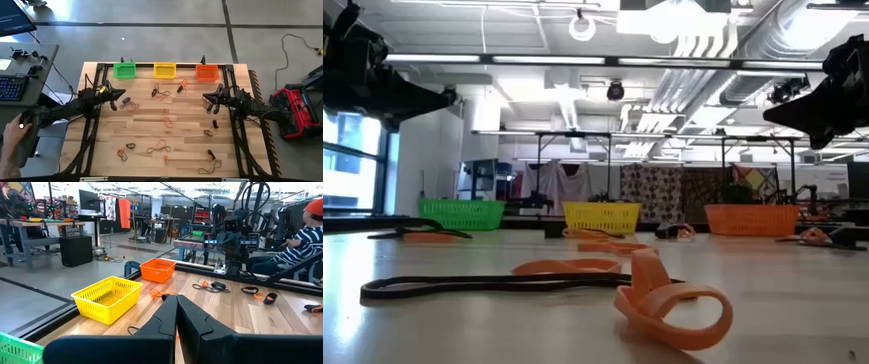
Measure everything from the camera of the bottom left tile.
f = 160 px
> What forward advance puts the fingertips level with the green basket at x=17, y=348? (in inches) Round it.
Around 3 inches
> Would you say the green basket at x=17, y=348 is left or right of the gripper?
Left
